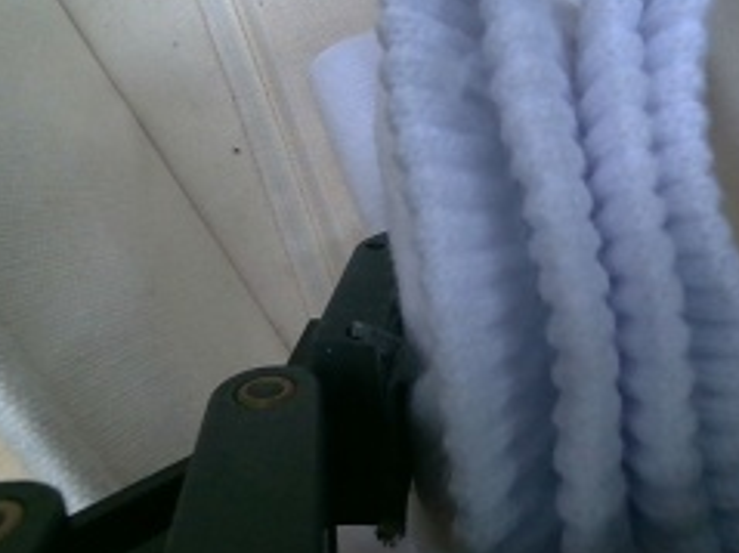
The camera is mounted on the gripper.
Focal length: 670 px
Question: Assess if point (372, 276) is at a larger distance from the camera than point (672, 156). Reply YES or NO.
Answer: YES

Question: need distance point (264, 483) to point (721, 474)
In cm, please.
Answer: 4.7 cm

Question: Find the distance between point (684, 165) and the camera. In cm, please.
Answer: 6.8 cm

Question: Guess how far point (721, 474) is from the lens. In cm, please.
Answer: 6.8 cm

Question: What distance is point (533, 427) from the camera at? In cm, please.
Answer: 7.2 cm

